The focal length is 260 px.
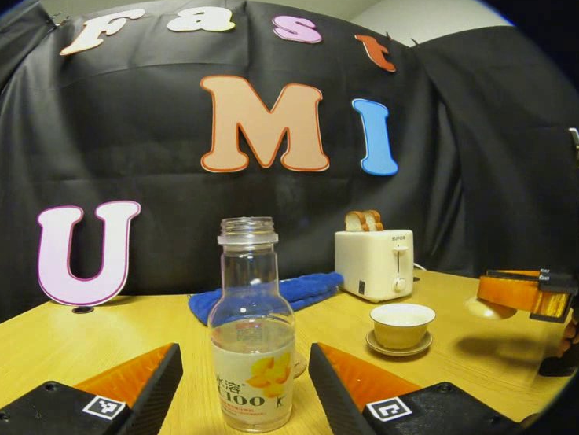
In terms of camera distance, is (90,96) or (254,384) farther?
(90,96)

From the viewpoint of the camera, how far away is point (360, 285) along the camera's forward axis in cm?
49.6

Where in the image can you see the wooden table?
(45, 352)

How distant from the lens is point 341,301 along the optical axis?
50.6 centimetres

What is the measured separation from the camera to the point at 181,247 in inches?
21.45

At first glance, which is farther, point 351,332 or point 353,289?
point 353,289

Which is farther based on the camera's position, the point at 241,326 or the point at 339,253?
the point at 339,253

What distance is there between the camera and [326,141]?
27.07 inches

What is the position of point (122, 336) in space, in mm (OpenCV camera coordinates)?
(-264, 216, 295)

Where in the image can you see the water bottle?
[252, 328]

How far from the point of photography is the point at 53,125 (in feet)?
1.342

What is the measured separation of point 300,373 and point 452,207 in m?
0.700

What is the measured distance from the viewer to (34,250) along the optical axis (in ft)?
1.276

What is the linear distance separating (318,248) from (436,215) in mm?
397

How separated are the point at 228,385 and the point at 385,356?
0.704 feet

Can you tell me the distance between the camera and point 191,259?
0.551 m

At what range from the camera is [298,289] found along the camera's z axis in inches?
19.42

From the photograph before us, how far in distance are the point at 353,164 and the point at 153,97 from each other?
1.929 feet

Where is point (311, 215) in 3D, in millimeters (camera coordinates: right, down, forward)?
(59, -5, 665)
